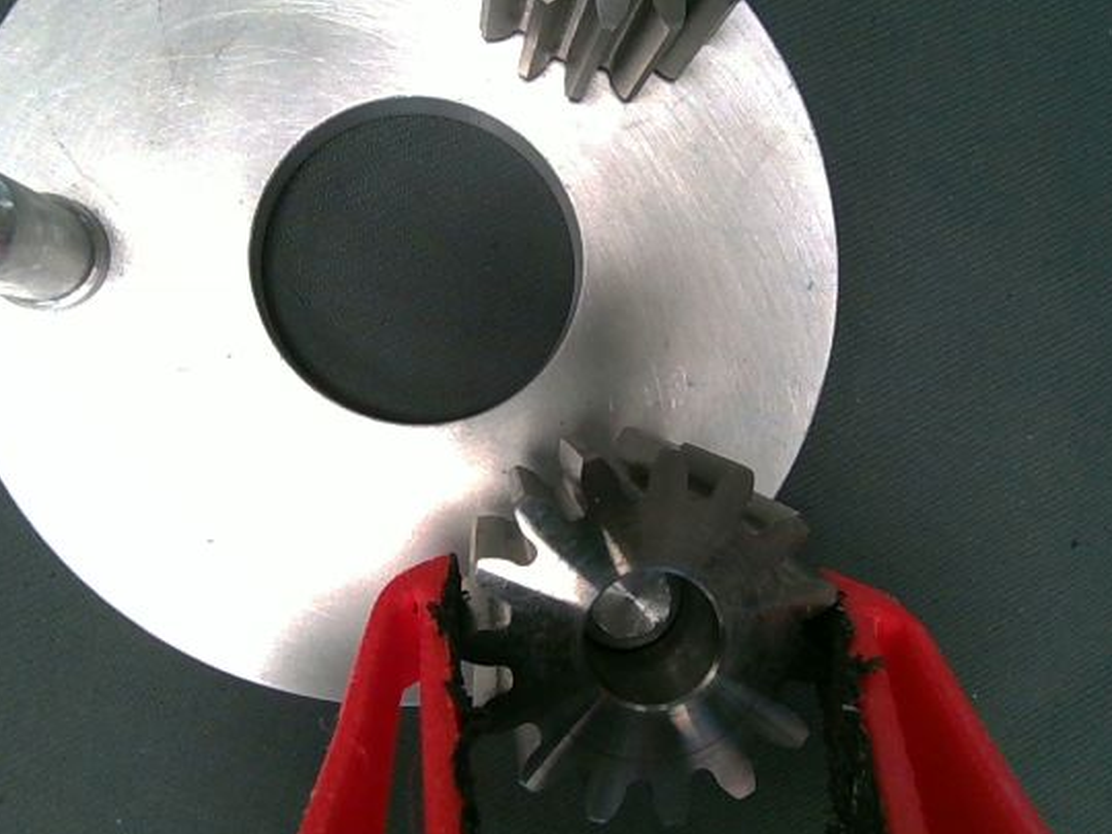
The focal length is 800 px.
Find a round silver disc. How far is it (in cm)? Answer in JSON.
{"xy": [235, 509], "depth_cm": 11.8}
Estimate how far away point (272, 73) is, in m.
0.118
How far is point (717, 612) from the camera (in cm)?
8.4
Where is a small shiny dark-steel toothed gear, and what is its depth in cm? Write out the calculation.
Location: (641, 598)
Opposite edges: (602, 819), (679, 448)
Size in pixels = √((679 - 602)² + (819 - 448)²) = 379 px
Actual size ≈ 4.2 cm
Depth = focal length · actual size / size in pixels = 800 · 4.2 / 379 = 8.9 cm
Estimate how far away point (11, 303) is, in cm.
11.3
